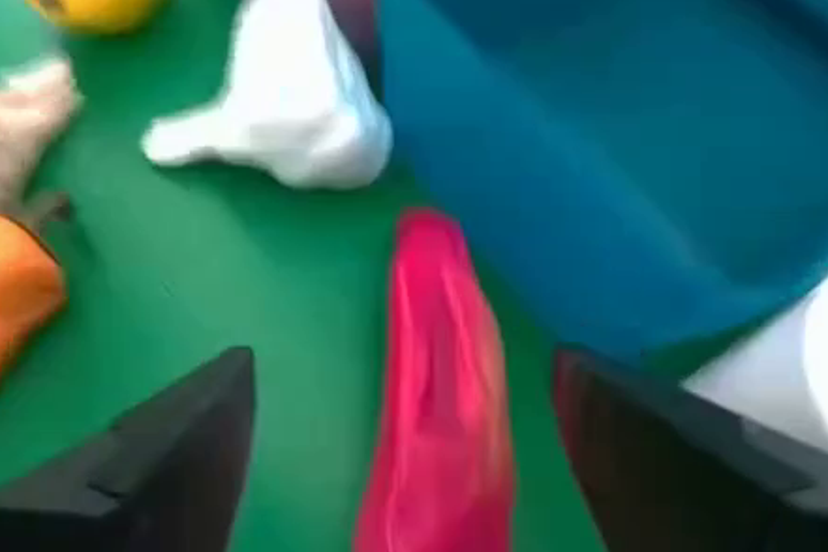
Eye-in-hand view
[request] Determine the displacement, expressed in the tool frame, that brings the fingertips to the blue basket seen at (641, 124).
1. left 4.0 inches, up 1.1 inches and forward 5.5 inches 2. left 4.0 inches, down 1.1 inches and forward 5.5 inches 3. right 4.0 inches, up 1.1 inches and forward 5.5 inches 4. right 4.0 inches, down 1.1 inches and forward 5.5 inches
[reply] 3. right 4.0 inches, up 1.1 inches and forward 5.5 inches
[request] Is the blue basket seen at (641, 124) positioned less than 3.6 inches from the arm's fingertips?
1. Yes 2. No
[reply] 2. No
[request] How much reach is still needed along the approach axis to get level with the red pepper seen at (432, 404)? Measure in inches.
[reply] 0.6 inches
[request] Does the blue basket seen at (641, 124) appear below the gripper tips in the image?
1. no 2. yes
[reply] 1. no
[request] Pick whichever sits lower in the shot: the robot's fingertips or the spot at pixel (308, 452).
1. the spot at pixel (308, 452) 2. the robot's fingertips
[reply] 1. the spot at pixel (308, 452)
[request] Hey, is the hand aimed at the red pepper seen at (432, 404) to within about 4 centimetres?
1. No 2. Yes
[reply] 2. Yes
